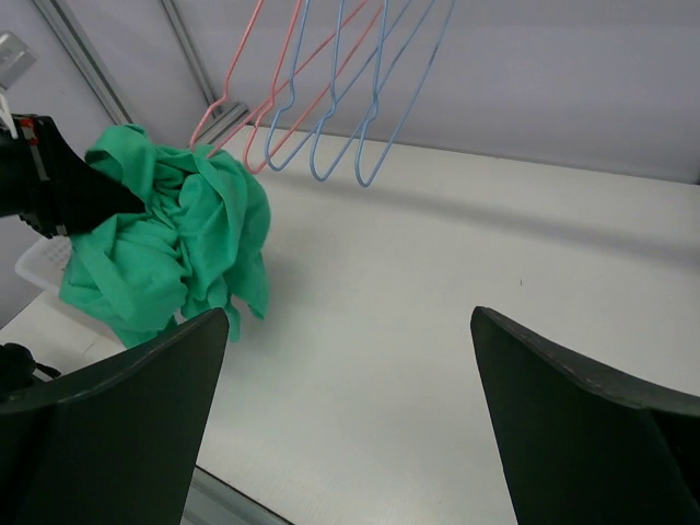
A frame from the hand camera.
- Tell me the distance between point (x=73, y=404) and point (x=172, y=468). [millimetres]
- 45mm
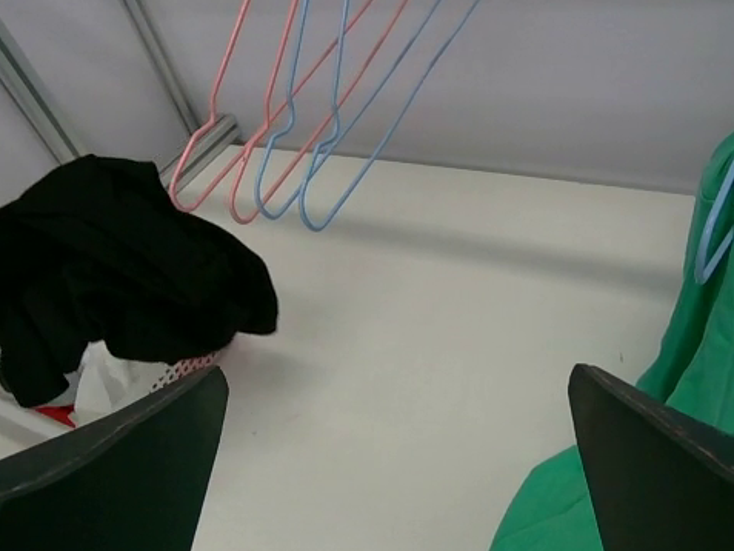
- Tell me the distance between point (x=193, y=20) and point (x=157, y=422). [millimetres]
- 1039mm
